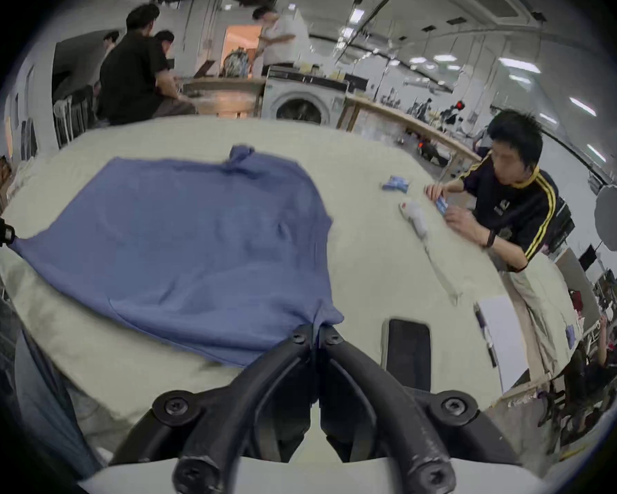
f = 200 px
[request] What's the z-distance of point <440, 321> from the camera, in cm? Tell me briefly.
[reply] About 26.0 cm.
[request] What is the depth value of point <387, 205>, in cm? Tell me briefly.
[reply] The depth is 46.9 cm.
[request] Point <234, 141>: less than 100 cm from camera? Yes or no?
[reply] yes
[request] For point <310, 73> and point <226, 151>, which is farther from the camera? Tell me briefly.
[reply] Farther: point <310, 73>
[request] Checking: how far is point <173, 267> from my camera right now, in cm? Tell me briefly.
[reply] Approximately 23.6 cm.
